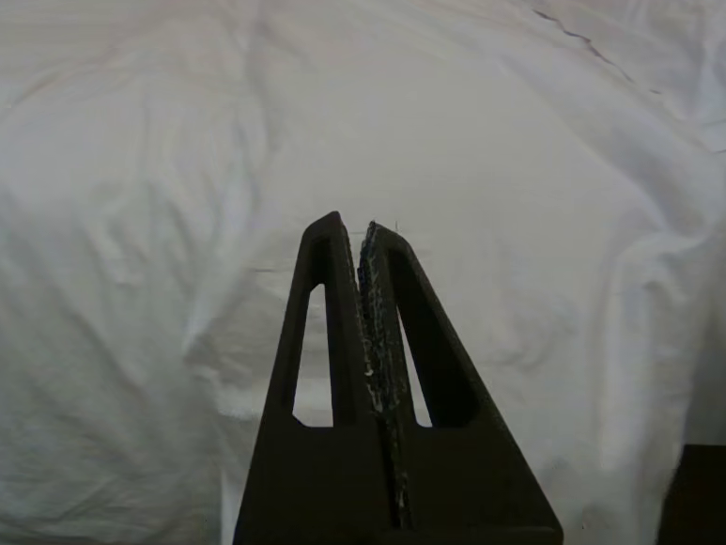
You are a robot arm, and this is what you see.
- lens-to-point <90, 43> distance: 74.4cm.
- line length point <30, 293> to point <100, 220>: 8.4cm.
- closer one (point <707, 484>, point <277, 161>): Point <277, 161>.
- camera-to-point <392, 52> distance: 51.5cm.
